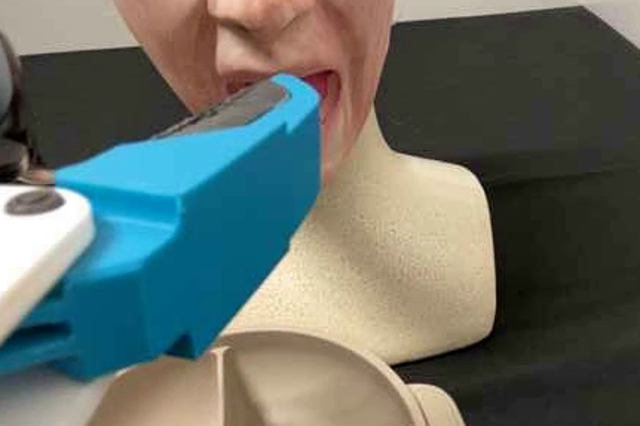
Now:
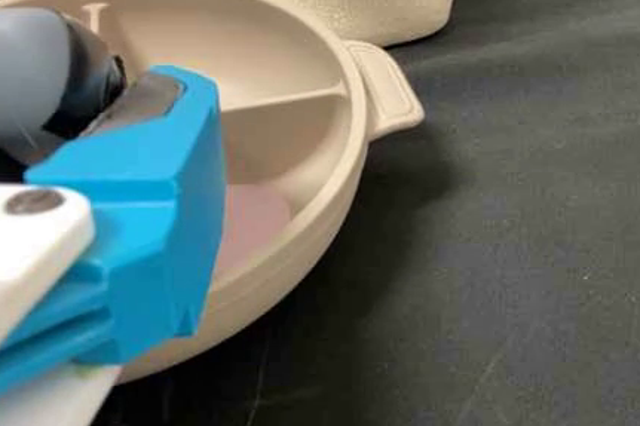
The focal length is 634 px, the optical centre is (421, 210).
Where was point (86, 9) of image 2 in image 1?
[214, 352]
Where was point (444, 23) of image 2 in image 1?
[489, 332]
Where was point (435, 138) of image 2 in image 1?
out of view
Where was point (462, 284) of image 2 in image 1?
out of view
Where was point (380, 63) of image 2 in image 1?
[443, 404]
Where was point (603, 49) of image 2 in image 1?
[627, 359]
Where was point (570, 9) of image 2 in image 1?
[596, 317]
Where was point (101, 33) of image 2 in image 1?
[222, 372]
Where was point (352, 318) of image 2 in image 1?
out of view
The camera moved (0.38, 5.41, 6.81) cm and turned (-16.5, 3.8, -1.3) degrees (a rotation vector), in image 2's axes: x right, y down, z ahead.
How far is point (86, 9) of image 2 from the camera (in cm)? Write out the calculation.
Match in image 1: (214, 352)
Lens distortion: too large to triangulate
Depth by eye ~ 24.9 cm
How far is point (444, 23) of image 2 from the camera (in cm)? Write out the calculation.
Match in image 1: (489, 332)
Lens distortion: small
Corrected for the turn = (489, 332) rotated by (16.5, -3.8, 1.3) degrees = (445, 149)
Disparity in y = 149 - 23 = 126 px
Pixels from centre = 149 - 210 = -61 px
Depth = (focal length * move down - pixels from centre * move ahead) / disparity = (634 * 5.41 - (-61) * 6.81) / 126 = (3429.94 - (-415.41)) / 126 = 3845.35 / 126 = 30.5 cm
